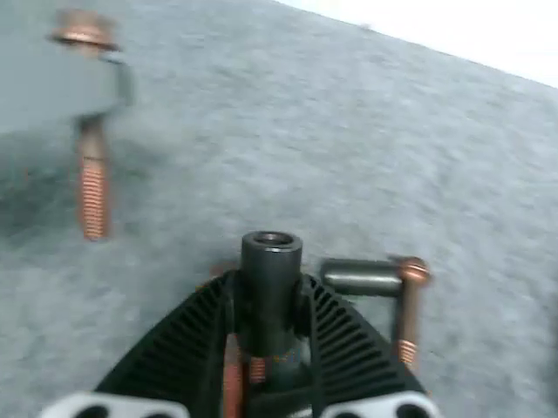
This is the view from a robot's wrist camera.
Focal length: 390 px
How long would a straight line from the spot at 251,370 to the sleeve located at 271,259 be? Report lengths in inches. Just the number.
2.9
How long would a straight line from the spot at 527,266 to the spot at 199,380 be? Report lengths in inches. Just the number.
7.8
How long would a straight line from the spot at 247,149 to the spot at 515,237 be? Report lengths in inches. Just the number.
6.9
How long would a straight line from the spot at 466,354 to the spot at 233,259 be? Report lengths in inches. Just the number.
4.7
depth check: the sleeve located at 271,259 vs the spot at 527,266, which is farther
spot at 527,266
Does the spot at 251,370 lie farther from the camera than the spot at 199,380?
yes
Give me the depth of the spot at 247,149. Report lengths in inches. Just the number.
10.6
